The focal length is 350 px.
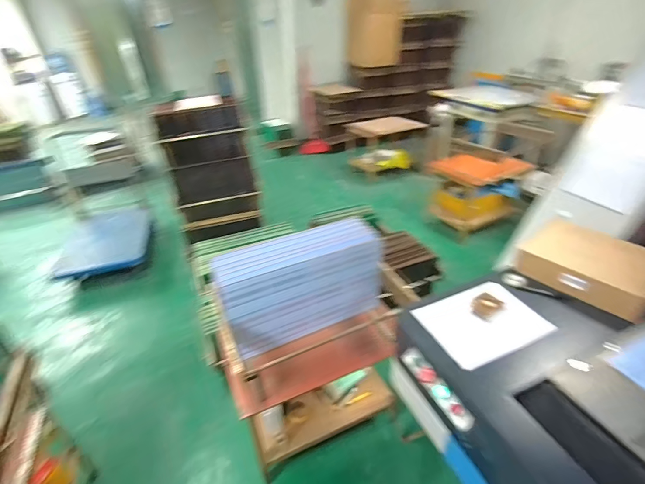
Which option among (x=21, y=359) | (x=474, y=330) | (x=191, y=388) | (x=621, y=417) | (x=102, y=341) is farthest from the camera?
(x=102, y=341)

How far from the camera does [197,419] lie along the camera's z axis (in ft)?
5.411

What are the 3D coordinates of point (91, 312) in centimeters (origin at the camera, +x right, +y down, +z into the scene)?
(-156.5, 47.5, 235.1)

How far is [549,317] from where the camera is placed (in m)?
1.017

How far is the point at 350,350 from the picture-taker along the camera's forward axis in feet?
4.102

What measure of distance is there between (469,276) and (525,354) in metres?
1.416

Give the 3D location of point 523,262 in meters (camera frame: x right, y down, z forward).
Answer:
(0.651, 0.066, 1.122)

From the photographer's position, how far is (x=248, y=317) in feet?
3.920

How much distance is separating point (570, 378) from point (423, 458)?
865mm

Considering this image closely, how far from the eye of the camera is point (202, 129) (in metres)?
2.072

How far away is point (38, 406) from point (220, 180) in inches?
58.98

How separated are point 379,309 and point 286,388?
452 millimetres

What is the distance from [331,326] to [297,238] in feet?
1.186

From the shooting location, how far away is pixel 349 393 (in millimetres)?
1512

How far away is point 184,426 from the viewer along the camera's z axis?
1.632 metres

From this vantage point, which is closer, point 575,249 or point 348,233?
point 575,249

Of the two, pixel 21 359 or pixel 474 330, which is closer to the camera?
pixel 474 330

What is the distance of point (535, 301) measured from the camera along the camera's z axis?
40.91 inches

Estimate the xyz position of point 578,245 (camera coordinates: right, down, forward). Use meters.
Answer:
(0.748, 0.011, 1.013)

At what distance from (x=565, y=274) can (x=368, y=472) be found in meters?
1.098

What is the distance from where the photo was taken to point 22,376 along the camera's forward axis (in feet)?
3.123

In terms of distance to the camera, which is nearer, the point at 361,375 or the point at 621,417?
the point at 621,417

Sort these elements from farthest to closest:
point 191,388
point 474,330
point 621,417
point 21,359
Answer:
point 191,388 > point 21,359 > point 474,330 > point 621,417
